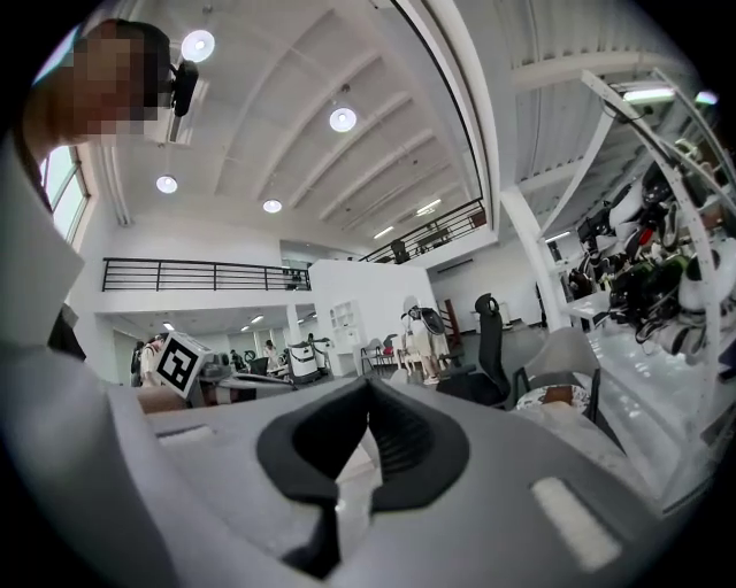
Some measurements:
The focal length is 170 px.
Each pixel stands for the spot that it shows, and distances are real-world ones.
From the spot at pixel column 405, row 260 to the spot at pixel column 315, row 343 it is 4055 millimetres.
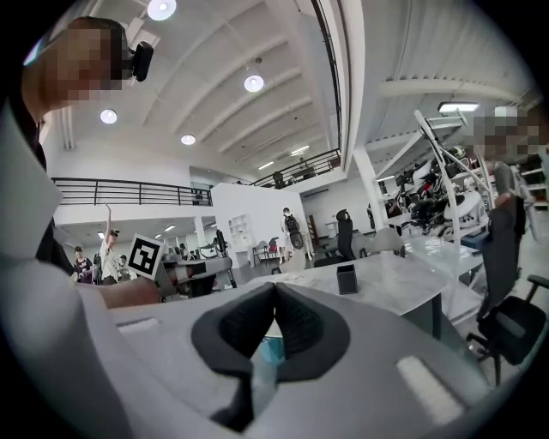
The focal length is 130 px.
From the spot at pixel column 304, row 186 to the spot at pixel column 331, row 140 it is 3587 millimetres.
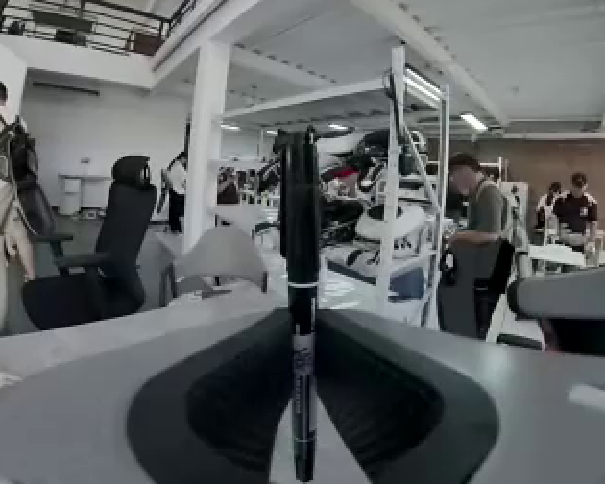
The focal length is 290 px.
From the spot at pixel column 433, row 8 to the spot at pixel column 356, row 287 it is 2446 millimetres.
